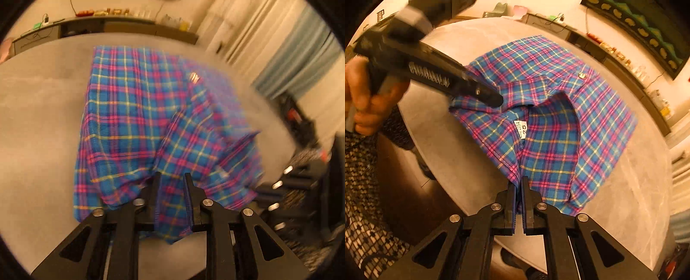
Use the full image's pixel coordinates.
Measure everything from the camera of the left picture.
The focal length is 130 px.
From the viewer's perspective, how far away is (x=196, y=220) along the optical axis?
0.061 metres

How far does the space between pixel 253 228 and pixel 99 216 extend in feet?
0.260

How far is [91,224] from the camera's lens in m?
0.050

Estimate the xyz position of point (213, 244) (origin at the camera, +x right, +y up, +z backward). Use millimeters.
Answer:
(18, -42, -42)

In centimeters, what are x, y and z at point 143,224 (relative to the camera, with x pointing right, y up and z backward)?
(-1.3, -4.1, -5.8)

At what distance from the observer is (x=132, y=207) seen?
66 mm

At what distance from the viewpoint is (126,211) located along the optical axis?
6.2cm

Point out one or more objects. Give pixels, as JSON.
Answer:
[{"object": "low sideboard", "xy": [103, 23]}, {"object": "round grey table", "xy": [39, 121]}]

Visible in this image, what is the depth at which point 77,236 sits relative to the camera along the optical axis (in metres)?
0.041

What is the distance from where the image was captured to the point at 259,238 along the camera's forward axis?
4.4 centimetres

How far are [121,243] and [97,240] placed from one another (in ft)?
0.043

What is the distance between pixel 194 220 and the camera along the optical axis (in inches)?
2.41

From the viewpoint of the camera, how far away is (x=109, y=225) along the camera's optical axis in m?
0.055

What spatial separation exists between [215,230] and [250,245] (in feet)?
0.063
